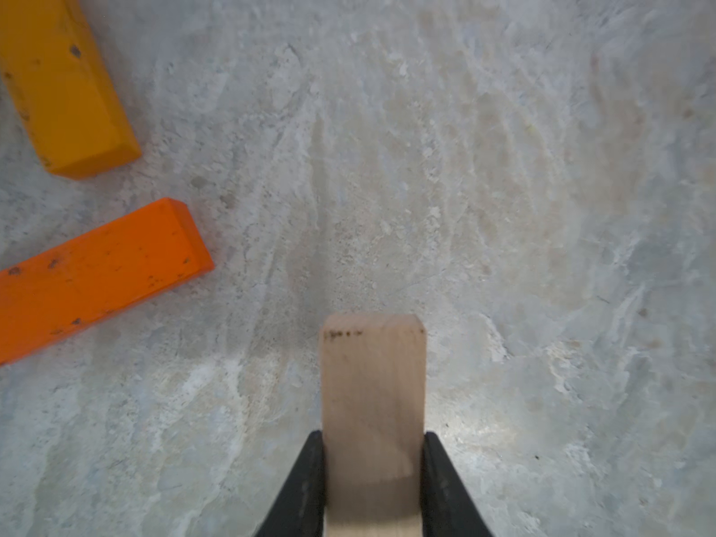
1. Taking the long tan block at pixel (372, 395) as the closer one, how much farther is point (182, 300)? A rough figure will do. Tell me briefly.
5cm more distance.
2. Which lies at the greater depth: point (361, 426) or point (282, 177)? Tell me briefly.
Point (282, 177).
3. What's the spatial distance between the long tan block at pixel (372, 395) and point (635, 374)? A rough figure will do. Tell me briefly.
I get 15cm.
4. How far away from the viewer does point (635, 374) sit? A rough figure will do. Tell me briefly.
15cm or so.
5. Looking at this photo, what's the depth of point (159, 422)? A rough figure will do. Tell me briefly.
Estimated at 14cm.
